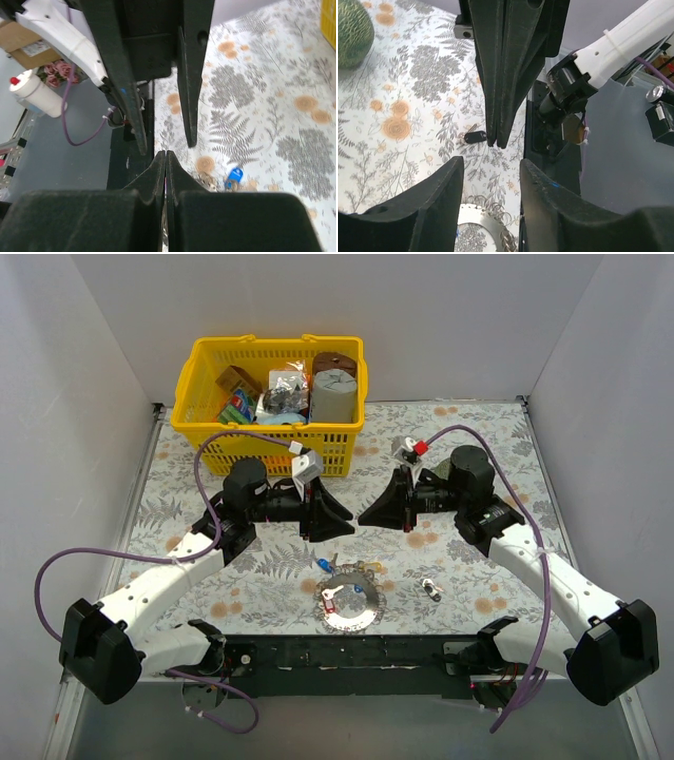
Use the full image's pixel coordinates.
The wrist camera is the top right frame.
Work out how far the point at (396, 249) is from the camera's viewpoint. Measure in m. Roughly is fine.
0.05
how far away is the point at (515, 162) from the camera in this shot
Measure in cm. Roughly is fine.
48
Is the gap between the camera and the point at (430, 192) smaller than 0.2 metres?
yes
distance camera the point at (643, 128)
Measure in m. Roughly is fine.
0.70
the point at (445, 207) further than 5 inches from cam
no
